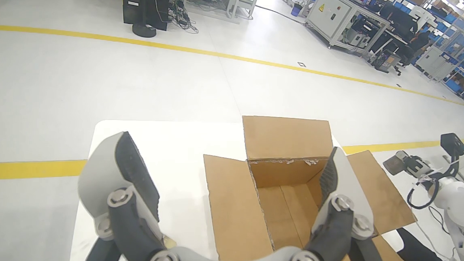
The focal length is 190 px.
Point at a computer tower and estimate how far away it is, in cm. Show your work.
Pixel: (145, 0)
Opposite edges: (123, 2), (168, 6)
Size in the image = √((168 - 123)² + (6 - 2)²) = 45 px
Physical size ≈ 47.4 cm
Distance from the camera = focal length · physical size / size in the image = 190 · 47.4 / 45 = 200.1 cm
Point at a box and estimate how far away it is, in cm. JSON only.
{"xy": [246, 212], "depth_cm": 37.4}
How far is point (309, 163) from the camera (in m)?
0.565
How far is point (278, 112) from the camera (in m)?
2.029
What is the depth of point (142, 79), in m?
1.668
